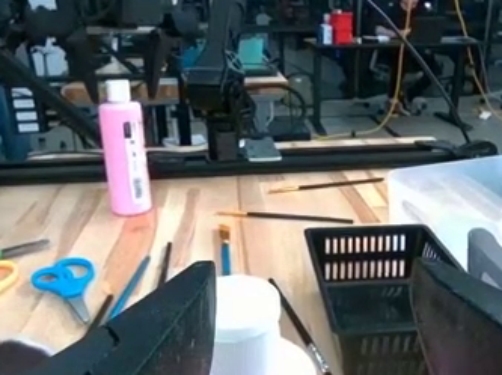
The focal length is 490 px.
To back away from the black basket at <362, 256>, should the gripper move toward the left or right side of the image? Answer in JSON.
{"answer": "left"}
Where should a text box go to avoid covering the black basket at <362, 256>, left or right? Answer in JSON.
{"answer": "left"}
